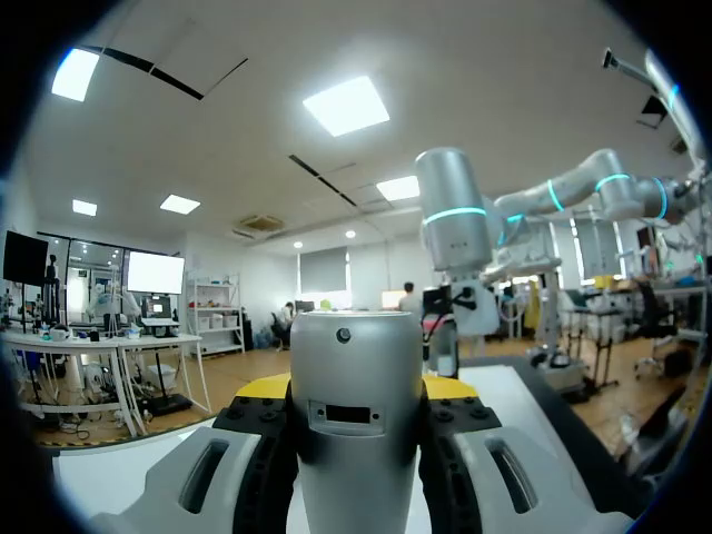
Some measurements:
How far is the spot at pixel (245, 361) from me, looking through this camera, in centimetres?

approx. 371.9 centimetres

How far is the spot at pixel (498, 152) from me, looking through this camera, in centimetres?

approx. 227.8 centimetres

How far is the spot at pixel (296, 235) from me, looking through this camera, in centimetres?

approx. 485.3 centimetres

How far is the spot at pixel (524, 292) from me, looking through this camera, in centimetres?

approx. 415.9 centimetres

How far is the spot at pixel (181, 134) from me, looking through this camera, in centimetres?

approx. 152.7 centimetres

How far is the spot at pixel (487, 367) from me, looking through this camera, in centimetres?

approx. 59.9 centimetres

